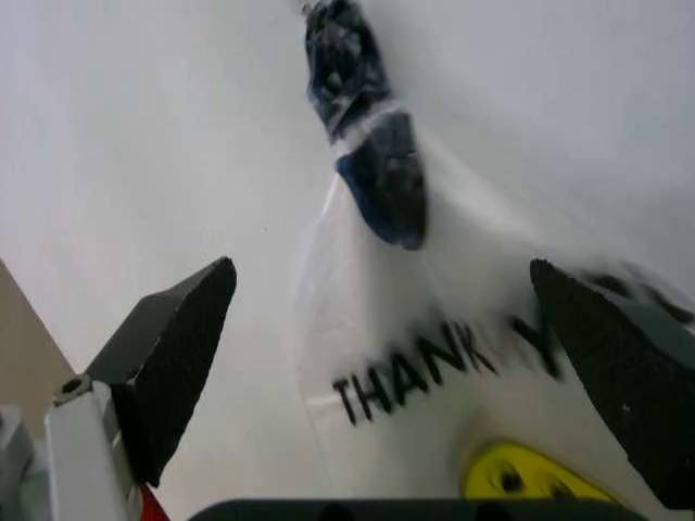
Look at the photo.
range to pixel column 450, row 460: 25.6 centimetres.
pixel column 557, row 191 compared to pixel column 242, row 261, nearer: Pixel column 557, row 191.
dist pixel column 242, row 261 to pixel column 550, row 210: 25.7 centimetres.
